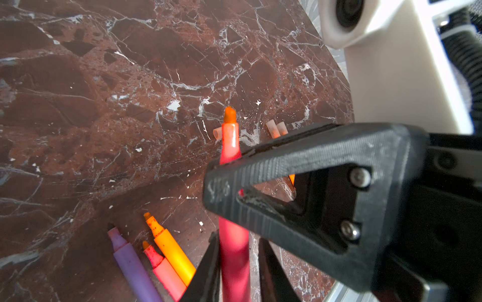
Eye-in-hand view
Please say if the orange pen near (176, 257) is on the left or right of the tool.
left
tcp to the orange pen near (176, 257) along the approach axis, how far
Use centimetres. No need to be exact.
5 centimetres
How far vertically does the orange pen near (176, 257) sit from the gripper's forward line, in the gripper's own frame in centimetres? No need to be exact.
8 centimetres down
